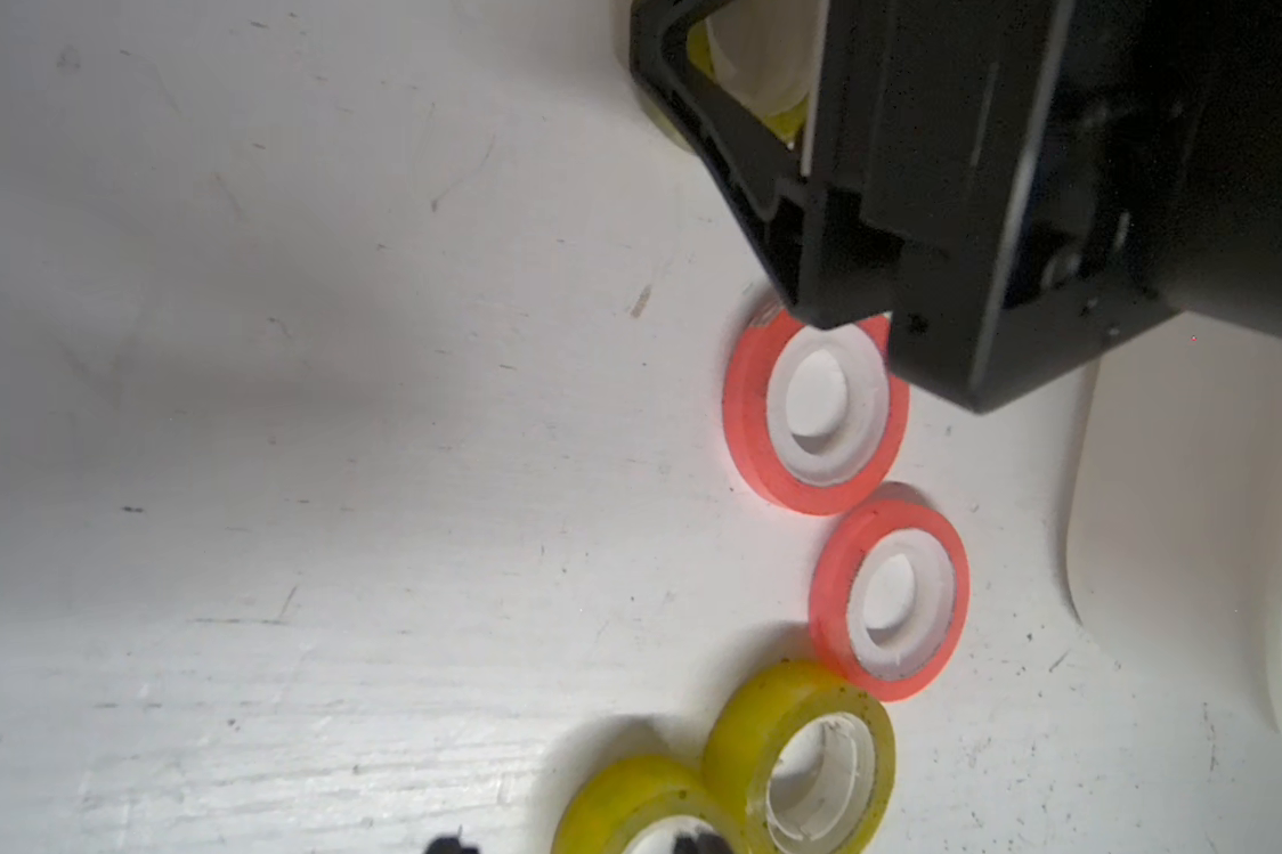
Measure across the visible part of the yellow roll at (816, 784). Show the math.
True size ≈ 5.0 cm
Edge pixels: (717, 722), (879, 823)
Size in the image = √((879 − 717)² + (823 − 722)²) = 191 px
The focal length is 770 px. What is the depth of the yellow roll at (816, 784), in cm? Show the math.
Depth = focal length × true size ÷ size in the image = 770 × 5.0 ÷ 191 = 20.2 cm
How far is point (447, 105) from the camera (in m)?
0.157
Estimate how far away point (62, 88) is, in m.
0.130
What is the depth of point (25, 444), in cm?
13.3
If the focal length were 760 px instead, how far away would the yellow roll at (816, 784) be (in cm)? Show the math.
Depth = focal length × true size ÷ size in the image = 760 × 5.0 ÷ 191 = 19.9 cm
